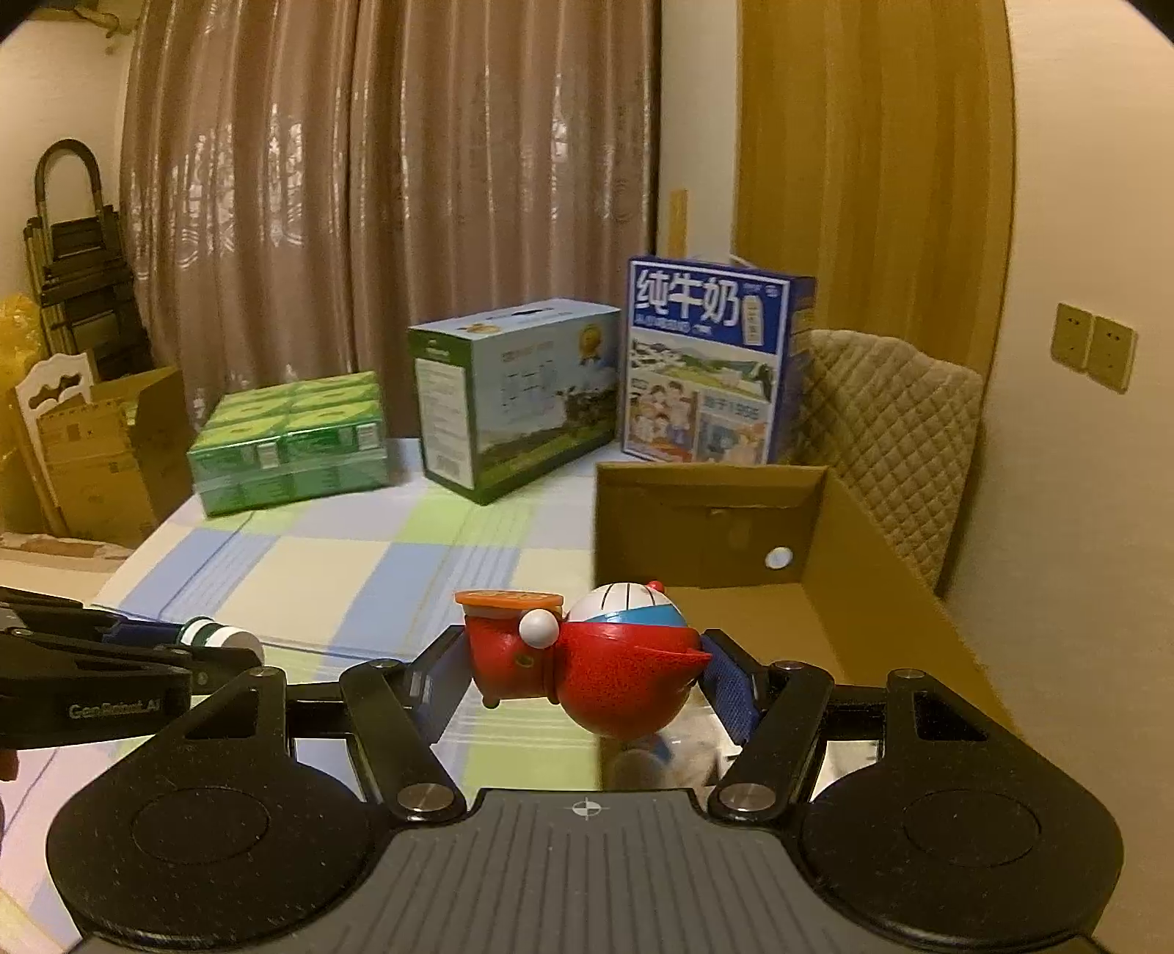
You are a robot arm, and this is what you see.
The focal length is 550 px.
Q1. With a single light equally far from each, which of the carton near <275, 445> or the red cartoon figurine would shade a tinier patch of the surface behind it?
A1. the red cartoon figurine

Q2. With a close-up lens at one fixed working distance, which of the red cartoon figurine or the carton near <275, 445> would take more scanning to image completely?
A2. the carton

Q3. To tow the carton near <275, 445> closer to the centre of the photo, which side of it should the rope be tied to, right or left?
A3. right

